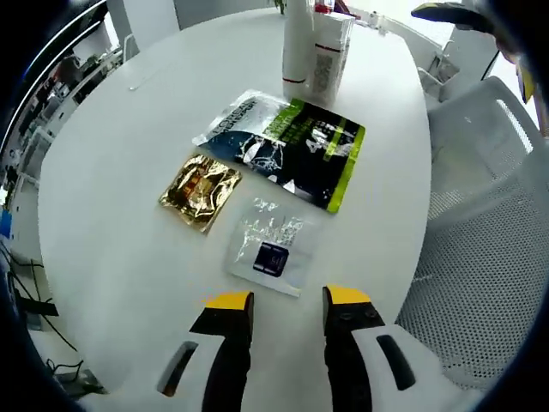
Prompt: Smaller in real life: the gold foil sachet or the dark label?
(1) the gold foil sachet (2) the dark label
Response: 2

Prompt: With the dark label as the reference, is the gold foil sachet down or up on screen?
(1) up (2) down
Response: 1

Prompt: On the image's horizontal axis, does the gold foil sachet fall left or right of the green-and-black pouch?
(1) left (2) right
Response: 1

Prompt: If the dark label were slid to the green-and-black pouch, which way would it move in the image, down or up?
(1) up (2) down
Response: 1

